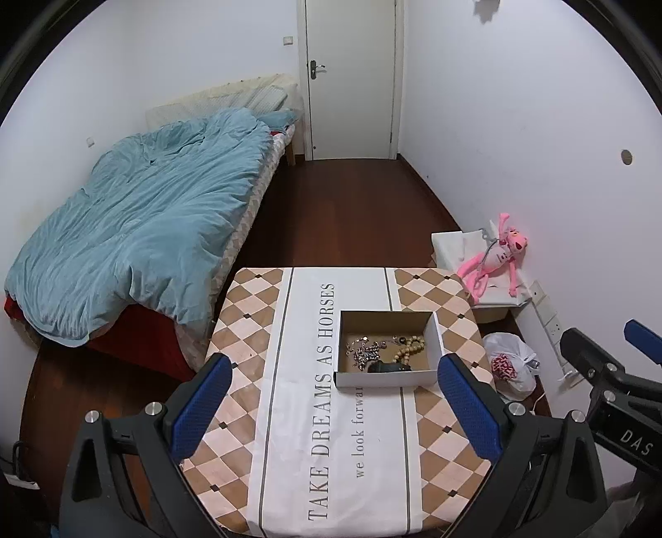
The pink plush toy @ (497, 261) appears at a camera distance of 89.3 centimeters.
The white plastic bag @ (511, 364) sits 67.4 centimeters from the camera.
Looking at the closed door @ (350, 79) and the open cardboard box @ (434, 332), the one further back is the closed door.
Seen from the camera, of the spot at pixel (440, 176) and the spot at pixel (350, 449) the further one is the spot at pixel (440, 176).
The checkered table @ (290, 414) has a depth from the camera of 38.5 centimeters.
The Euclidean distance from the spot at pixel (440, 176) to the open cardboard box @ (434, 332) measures 150.8 centimeters.
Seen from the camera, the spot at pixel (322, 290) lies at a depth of 58.1 centimeters.
